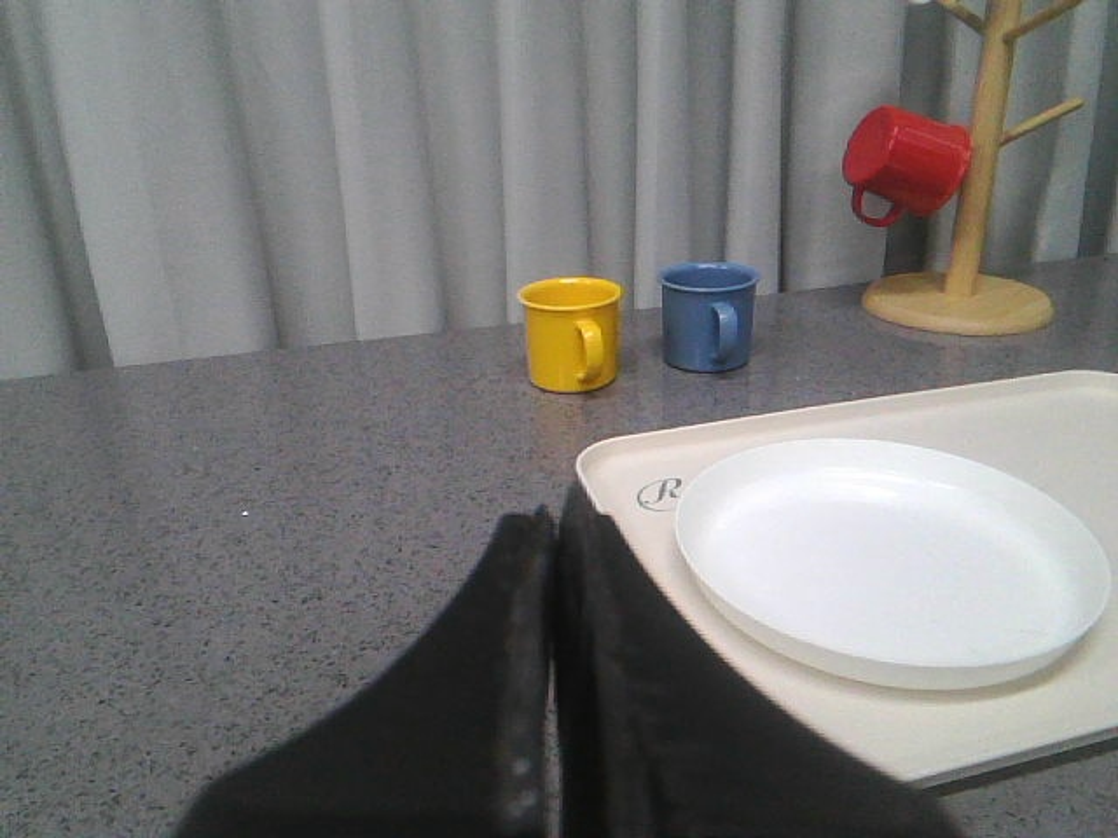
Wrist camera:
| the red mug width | 9 centimeters |
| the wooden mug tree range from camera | 76 centimeters |
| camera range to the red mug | 68 centimeters |
